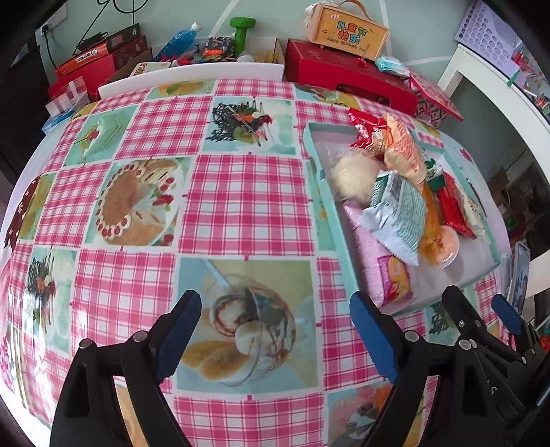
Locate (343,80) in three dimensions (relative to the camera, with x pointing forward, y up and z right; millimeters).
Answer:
(355, 344, 152)

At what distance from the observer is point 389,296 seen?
14.3cm

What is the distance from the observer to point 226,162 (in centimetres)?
22.3

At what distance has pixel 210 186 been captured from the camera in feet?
0.679

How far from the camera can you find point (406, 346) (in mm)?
64

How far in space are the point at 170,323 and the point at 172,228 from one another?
0.123 meters

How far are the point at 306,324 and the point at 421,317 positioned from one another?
5.23 inches

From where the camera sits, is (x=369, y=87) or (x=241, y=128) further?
(x=369, y=87)

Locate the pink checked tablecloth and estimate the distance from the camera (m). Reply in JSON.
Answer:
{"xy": [241, 199], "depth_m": 0.204}

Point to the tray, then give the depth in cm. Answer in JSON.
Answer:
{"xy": [327, 206], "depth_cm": 20.0}

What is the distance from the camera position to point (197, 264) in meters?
0.172

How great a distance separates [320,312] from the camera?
16.9 cm

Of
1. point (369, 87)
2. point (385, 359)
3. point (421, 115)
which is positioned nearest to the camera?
point (385, 359)

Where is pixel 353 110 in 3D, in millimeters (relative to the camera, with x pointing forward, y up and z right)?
(211, 153, 97)

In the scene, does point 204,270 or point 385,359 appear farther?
point 204,270

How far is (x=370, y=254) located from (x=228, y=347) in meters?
0.136

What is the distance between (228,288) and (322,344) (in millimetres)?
91

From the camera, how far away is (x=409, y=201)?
0.494 ft

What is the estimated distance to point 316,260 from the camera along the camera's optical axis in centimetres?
18.8
